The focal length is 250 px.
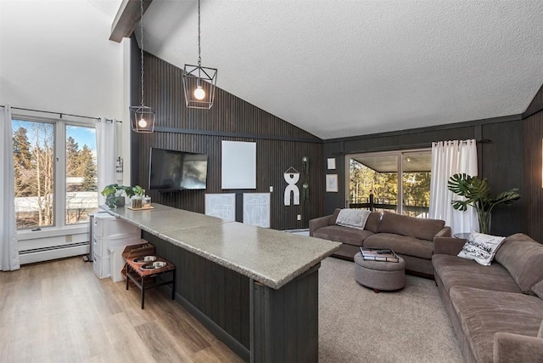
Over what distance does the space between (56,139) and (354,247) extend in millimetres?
5441

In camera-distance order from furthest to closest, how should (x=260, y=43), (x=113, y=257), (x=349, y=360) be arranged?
(x=260, y=43) → (x=113, y=257) → (x=349, y=360)

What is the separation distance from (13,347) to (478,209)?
233 inches

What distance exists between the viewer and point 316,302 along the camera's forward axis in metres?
1.57

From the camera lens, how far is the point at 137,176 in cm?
475

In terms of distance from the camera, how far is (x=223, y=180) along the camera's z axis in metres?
5.64

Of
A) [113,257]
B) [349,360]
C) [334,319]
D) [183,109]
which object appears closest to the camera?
[349,360]

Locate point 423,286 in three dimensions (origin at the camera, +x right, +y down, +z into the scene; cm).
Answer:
(202, 140, 335)

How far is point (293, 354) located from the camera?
1375 millimetres

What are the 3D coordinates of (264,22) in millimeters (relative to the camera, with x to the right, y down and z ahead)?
(-103, -2259, 3590)

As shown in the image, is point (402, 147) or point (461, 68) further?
point (402, 147)

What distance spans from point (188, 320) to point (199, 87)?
2.20 m

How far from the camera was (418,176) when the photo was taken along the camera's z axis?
17.1 ft

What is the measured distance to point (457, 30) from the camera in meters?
2.84

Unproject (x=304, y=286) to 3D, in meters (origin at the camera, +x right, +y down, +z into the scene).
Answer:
(0.19, 0.60, 1.46)

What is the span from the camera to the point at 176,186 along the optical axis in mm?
4809

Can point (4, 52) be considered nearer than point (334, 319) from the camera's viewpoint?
No

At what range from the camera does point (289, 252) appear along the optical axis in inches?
60.7

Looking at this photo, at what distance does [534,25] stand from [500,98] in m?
1.42

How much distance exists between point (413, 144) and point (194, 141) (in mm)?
4546

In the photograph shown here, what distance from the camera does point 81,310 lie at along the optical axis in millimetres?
2600

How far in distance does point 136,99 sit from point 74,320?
3.73 m

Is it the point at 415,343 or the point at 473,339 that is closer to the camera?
the point at 473,339
